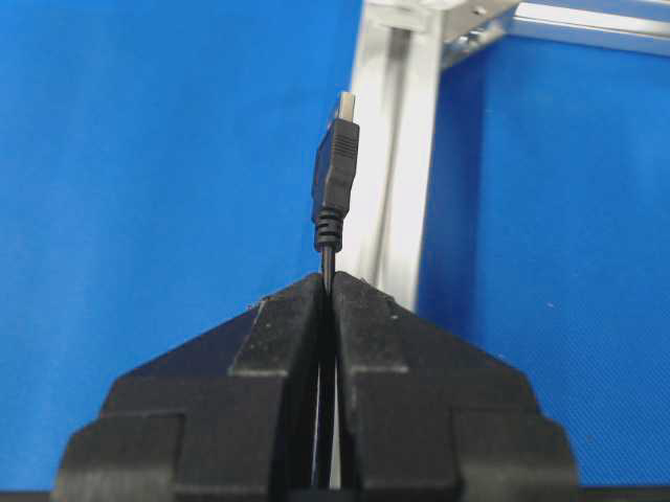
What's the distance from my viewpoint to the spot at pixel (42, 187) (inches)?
9.3 inches

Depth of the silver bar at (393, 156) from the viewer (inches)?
8.7 inches

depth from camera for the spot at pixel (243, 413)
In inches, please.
3.3 inches

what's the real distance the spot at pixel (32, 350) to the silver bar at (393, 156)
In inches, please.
5.1 inches

